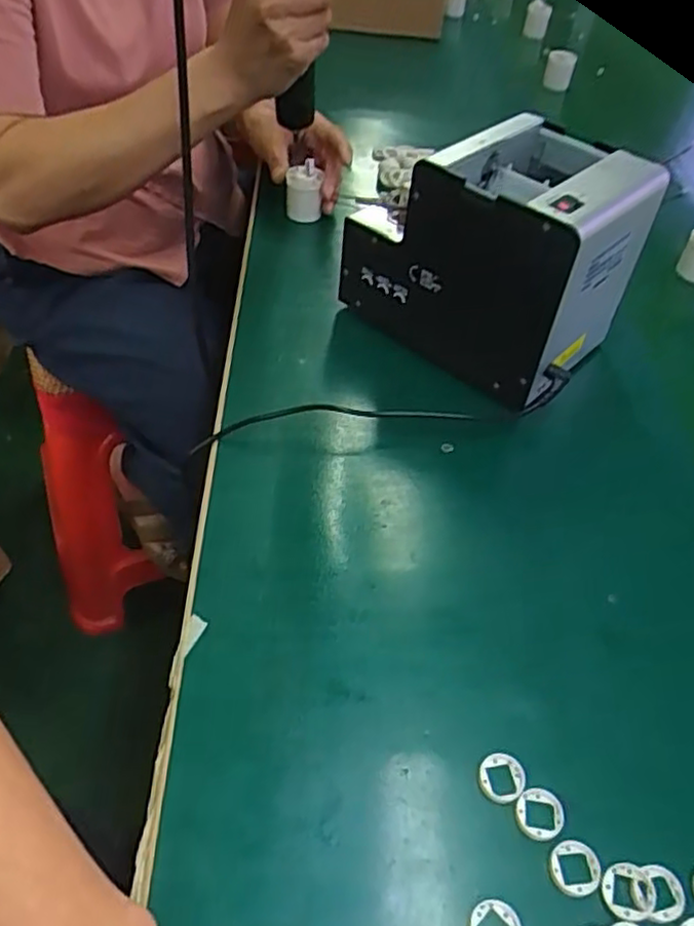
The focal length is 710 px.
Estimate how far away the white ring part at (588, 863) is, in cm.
31.7
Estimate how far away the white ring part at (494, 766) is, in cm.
34.3
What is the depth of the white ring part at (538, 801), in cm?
33.3
